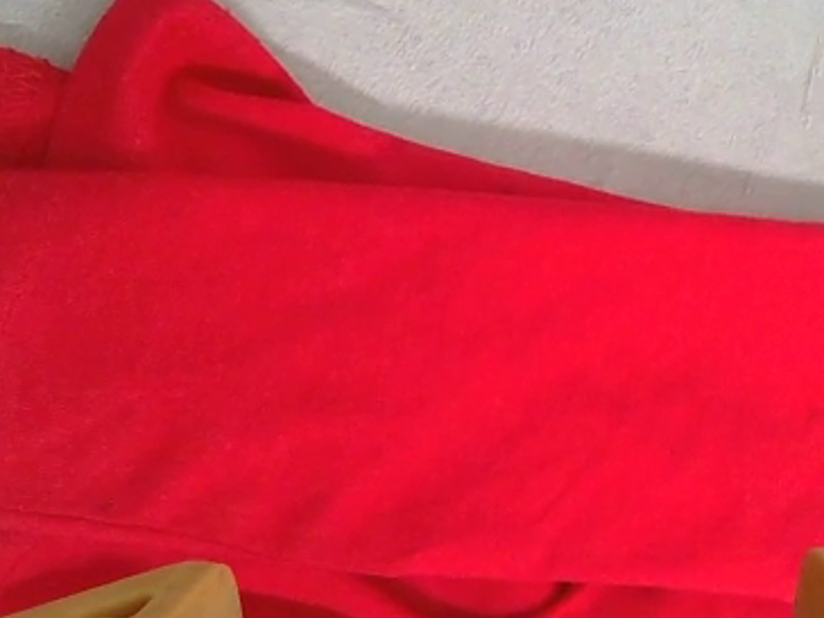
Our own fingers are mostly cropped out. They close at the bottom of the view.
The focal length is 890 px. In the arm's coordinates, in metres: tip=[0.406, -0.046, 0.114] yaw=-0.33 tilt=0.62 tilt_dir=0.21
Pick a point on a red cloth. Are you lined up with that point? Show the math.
Red cloth: at (515, 435)
Going straight down, the gripper lands at: (281, 402)
Offset right in the image ≈ 0.048 m
Offset up in the image ≈ -0.014 m
Image right, in the arm's axes = (cos(yaw), sin(yaw)) = (cos(-0.33), sin(-0.33)) = (0.946, -0.324)
Image up, in the arm's axes = (-sin(yaw), cos(yaw)) = (0.324, 0.946)
Move = offset right × image right + offset up × image up = 0.048 × (0.946, -0.324) + (-0.014) × (0.324, 0.946) = (0.041, -0.029) m
New position = tip + move = (0.406, -0.046) + (0.041, -0.029) = (0.447, -0.075) m
Distance to move = √(0.041² + (-0.029)²) = 0.050 m
Lined up (within 0.02 m)? 0.050 ≥ 0.02, so no
